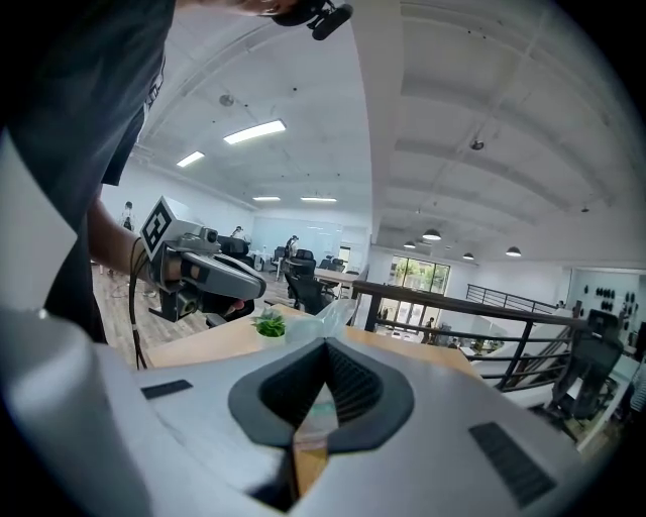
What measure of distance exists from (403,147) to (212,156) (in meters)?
5.186

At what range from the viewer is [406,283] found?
19.395 ft

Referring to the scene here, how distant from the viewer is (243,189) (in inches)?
212.18

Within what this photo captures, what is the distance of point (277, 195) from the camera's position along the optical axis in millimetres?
5692

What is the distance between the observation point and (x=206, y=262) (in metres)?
0.153

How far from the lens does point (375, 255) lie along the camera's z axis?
6.155m

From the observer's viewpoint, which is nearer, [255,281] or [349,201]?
[255,281]

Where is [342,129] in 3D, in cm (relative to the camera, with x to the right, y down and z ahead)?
(36.6, -269.1, 256.0)

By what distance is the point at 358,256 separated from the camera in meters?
5.418

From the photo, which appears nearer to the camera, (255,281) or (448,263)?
(255,281)

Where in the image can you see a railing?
[475,308]

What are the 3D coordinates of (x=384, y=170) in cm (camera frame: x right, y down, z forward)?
(64.9, -99.1, 146.7)

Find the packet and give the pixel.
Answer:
(329, 314)

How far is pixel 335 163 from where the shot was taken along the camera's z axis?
3741mm

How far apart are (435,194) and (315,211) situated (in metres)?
4.102

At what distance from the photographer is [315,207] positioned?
218.83 inches

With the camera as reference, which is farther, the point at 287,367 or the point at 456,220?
the point at 456,220

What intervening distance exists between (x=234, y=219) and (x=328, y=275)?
4794mm

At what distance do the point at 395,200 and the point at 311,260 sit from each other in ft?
12.949
